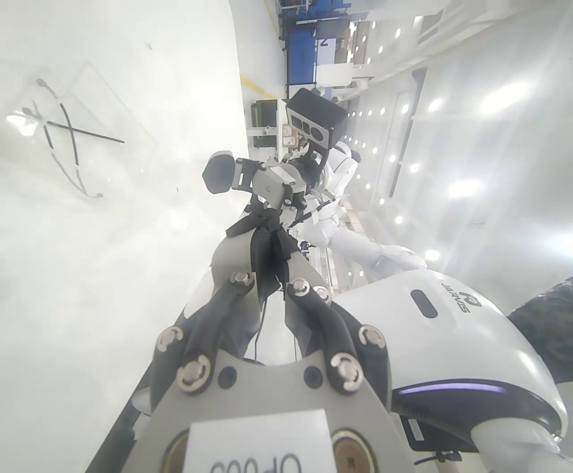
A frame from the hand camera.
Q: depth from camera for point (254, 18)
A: about 300.3 cm
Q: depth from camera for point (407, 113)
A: about 528.1 cm
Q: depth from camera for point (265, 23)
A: about 350.4 cm
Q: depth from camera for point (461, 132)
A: about 421.5 cm
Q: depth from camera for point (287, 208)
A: about 27.8 cm
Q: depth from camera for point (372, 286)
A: about 51.1 cm
